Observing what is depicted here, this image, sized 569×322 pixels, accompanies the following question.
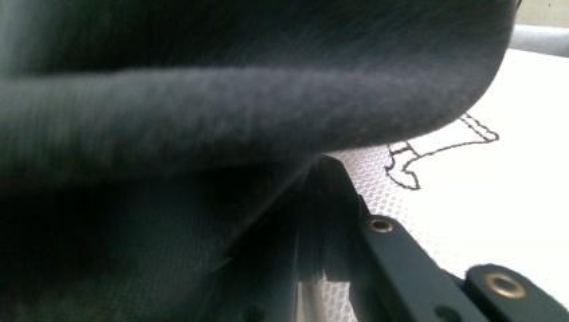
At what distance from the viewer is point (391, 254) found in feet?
0.198

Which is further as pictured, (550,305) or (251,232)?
(251,232)

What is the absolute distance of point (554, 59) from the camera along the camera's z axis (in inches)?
11.96

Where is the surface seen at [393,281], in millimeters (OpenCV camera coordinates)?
(20, 22, 53)

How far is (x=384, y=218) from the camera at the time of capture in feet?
0.243

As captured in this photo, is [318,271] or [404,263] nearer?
[404,263]

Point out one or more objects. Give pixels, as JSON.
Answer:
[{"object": "dark outline drawing", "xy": [435, 150]}, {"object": "dark cloth", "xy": [235, 101]}]

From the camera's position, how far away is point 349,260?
7.7cm

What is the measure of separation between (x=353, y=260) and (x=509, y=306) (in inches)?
1.31

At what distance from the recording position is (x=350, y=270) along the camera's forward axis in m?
0.077

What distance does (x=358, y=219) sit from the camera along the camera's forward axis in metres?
0.074

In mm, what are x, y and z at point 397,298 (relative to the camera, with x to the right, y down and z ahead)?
(20, 24, 50)

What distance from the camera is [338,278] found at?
0.078 m

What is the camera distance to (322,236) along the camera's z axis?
0.080 metres

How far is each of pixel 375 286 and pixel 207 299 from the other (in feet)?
0.111

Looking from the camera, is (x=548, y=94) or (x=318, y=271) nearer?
(x=318, y=271)

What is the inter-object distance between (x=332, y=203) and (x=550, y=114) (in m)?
0.269

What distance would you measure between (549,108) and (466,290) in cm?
27.9
